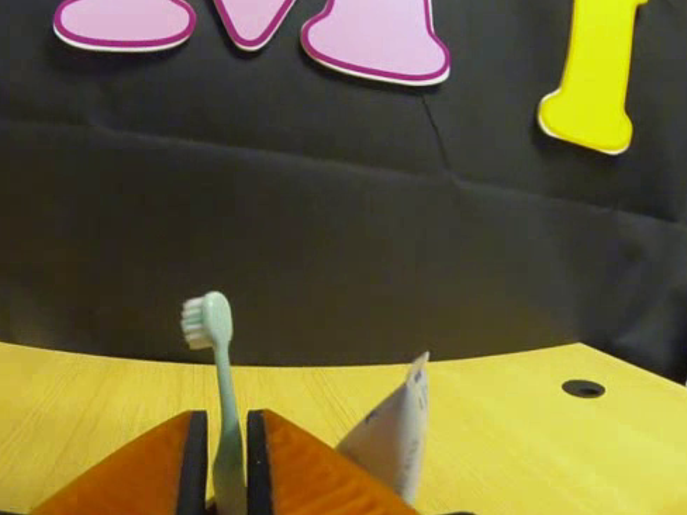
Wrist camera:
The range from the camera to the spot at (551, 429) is 32.8 centimeters.
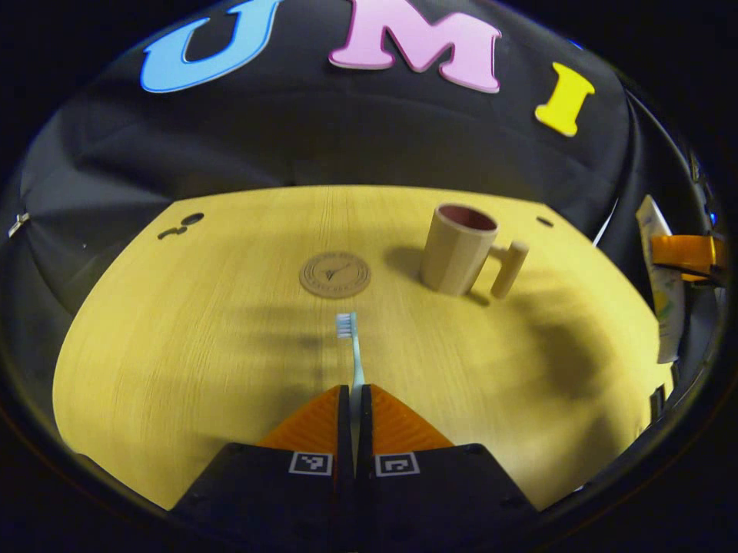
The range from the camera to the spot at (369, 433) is 8.5 centimeters.
